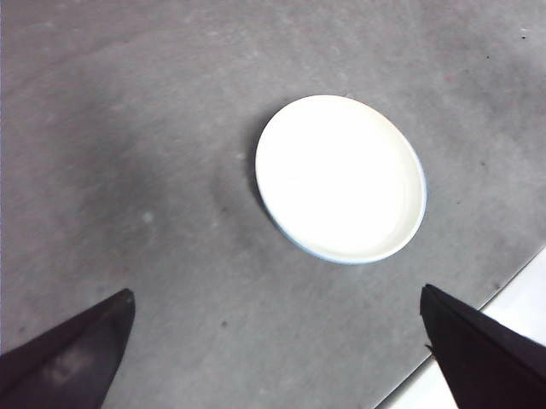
The white plate seen at <339, 176> is roughly 8.0 in across.
